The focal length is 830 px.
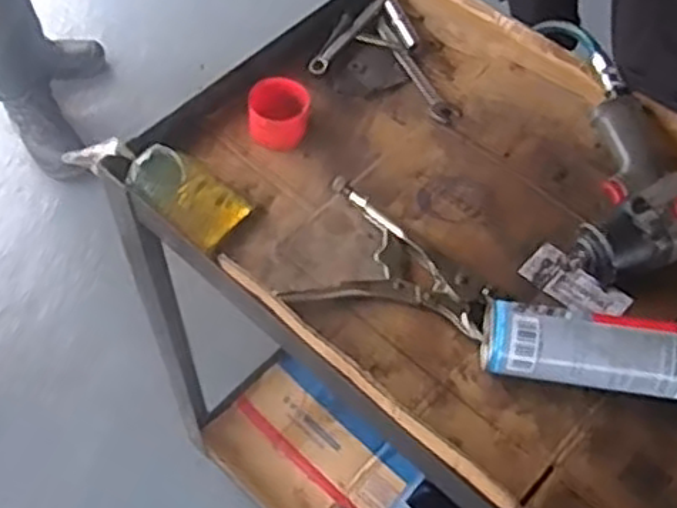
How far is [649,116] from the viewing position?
89.9 centimetres

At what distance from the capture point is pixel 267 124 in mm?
902

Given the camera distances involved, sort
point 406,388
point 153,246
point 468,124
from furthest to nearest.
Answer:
1. point 153,246
2. point 468,124
3. point 406,388

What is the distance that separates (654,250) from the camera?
79.0 cm

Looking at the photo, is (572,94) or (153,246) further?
(153,246)

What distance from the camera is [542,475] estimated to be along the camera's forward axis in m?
0.719

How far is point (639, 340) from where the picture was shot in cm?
72.3

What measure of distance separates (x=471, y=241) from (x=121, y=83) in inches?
58.72

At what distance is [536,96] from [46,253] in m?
1.239

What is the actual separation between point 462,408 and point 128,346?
3.496ft

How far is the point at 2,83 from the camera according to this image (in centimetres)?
183.4

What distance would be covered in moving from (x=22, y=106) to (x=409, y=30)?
1186 millimetres

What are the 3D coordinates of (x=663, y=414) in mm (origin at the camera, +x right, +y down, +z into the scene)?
(282, 138, 747)

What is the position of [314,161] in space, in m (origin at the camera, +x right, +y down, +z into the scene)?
(-0.028, -0.102, 0.913)

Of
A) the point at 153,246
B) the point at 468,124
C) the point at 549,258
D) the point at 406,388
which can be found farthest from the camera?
the point at 153,246

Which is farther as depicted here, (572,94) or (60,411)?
(60,411)

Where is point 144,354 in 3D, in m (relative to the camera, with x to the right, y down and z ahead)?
(-0.390, 0.200, 1.659)

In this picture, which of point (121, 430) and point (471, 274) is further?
point (121, 430)

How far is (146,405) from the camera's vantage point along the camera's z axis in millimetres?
1609

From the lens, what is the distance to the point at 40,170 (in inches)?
76.13

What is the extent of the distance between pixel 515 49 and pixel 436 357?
409mm

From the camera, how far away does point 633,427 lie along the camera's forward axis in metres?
0.748

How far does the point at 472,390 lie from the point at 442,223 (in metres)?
0.186
